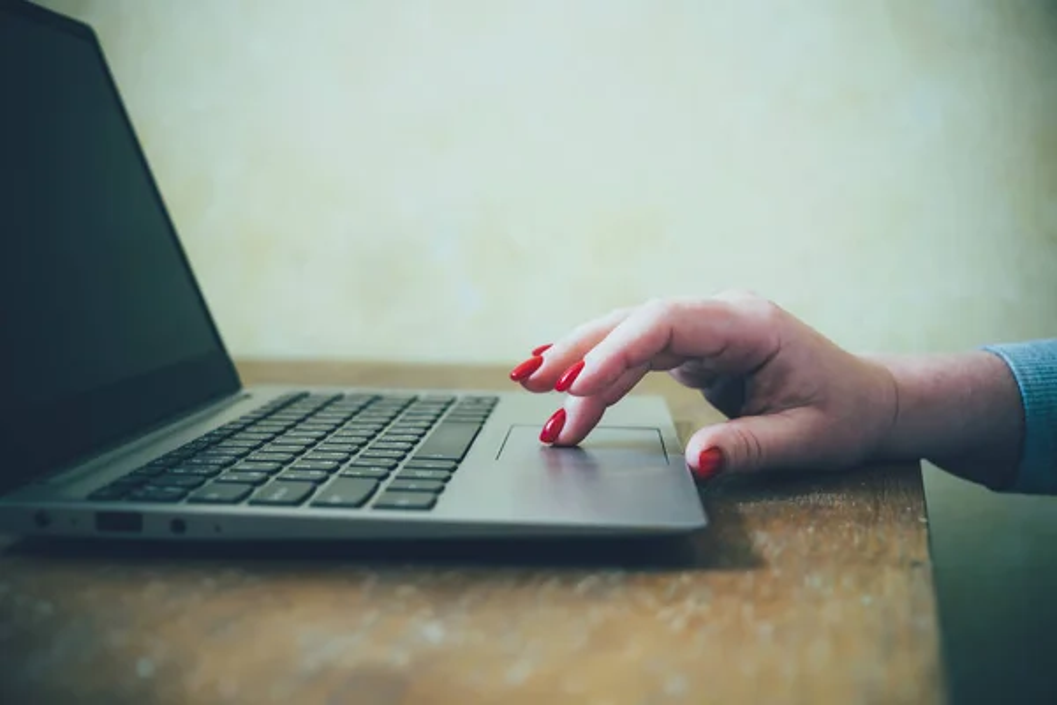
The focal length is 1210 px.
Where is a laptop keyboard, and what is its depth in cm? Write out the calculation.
Pixel: (317, 453)
Edge pixels: (88, 496), (480, 429)
Size in the image = sqrt((480 - 88)^2 + (496 - 429)^2) = 398 px
Physical size: about 16.2 cm
Distance from the camera = focal length * physical size / size in the image = 1210 * 16.2 / 398 = 49.3 cm
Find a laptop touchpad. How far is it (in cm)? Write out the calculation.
Pixel: (589, 450)
Edge pixels: (501, 450), (663, 448)
Size in the image = sqrt((663 - 501)^2 + (450 - 448)^2) = 162 px
Physical size: about 7.1 cm
Distance from the camera = focal length * physical size / size in the image = 1210 * 7.1 / 162 = 53.0 cm
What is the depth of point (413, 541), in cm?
43.6
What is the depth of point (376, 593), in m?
0.408
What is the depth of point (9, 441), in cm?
46.6
